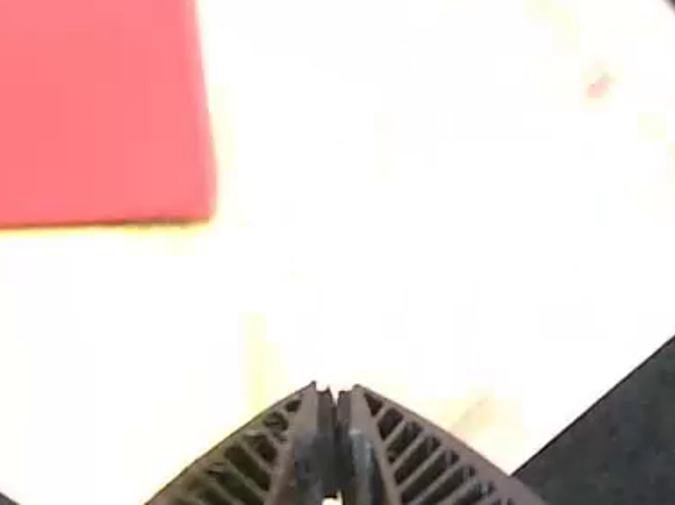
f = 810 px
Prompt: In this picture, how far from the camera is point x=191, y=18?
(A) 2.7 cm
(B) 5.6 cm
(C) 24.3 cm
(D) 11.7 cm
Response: (D) 11.7 cm

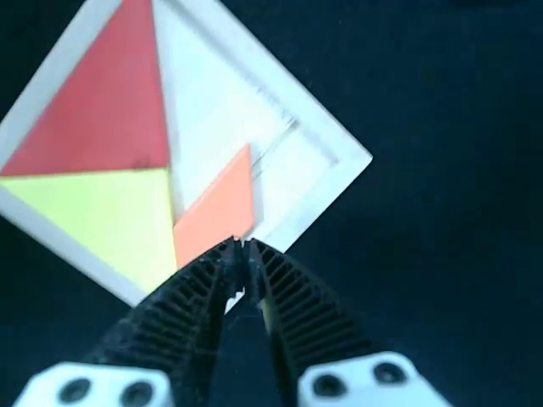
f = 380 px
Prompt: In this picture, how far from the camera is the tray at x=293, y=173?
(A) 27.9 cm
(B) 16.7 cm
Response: (B) 16.7 cm

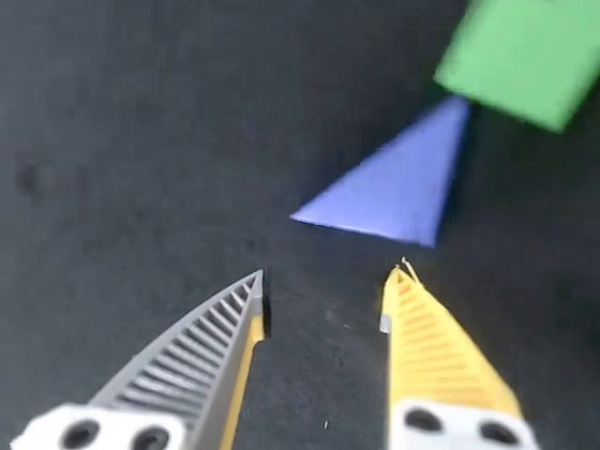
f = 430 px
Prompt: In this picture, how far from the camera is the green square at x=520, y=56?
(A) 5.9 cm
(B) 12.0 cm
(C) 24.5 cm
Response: (B) 12.0 cm

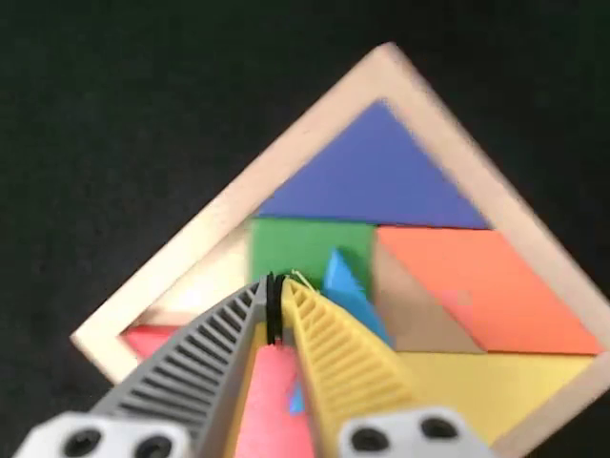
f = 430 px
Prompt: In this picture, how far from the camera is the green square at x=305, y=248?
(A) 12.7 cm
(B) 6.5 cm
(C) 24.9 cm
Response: (A) 12.7 cm

